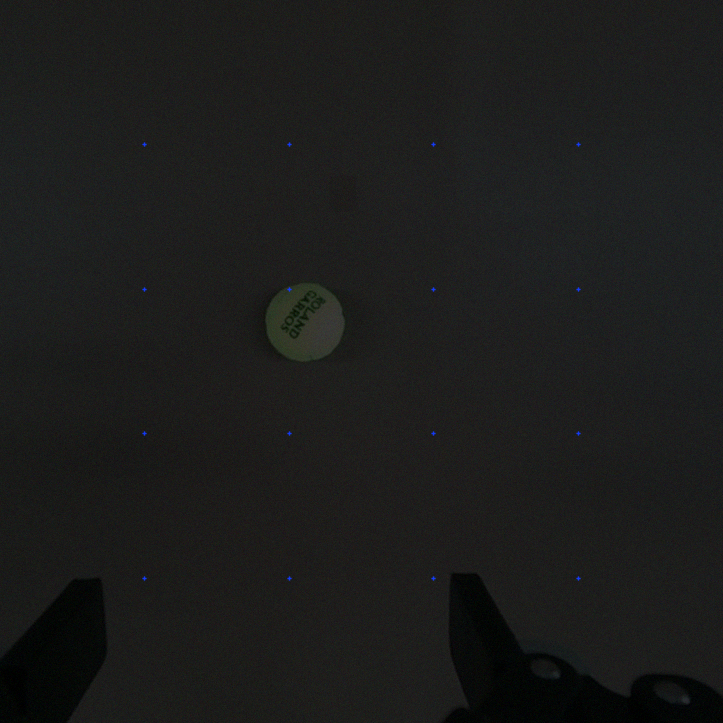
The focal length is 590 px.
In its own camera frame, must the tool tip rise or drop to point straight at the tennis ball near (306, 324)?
Camera frame says up.
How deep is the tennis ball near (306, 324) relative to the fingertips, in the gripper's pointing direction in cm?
About 32.7 cm, forward only.
